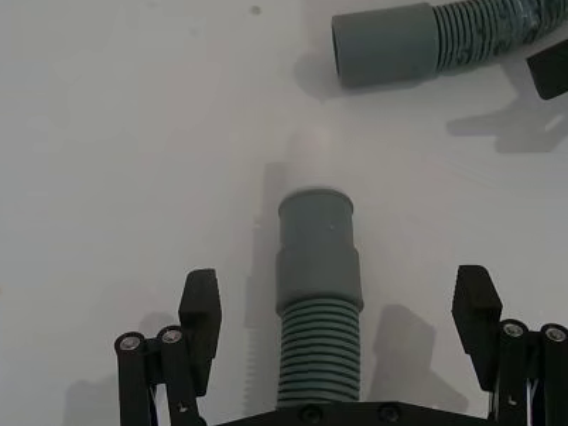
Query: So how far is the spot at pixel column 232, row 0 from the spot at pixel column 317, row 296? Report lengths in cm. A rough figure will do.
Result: 17 centimetres.
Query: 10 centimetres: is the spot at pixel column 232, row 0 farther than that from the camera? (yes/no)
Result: Yes.
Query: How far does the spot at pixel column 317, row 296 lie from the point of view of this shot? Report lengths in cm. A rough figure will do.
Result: 17 centimetres.
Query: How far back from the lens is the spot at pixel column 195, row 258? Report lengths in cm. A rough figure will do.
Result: 22 centimetres.
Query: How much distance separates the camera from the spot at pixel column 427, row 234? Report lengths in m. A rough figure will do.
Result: 0.21 metres.
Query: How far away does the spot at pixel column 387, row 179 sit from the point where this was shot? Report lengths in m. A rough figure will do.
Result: 0.22 metres.
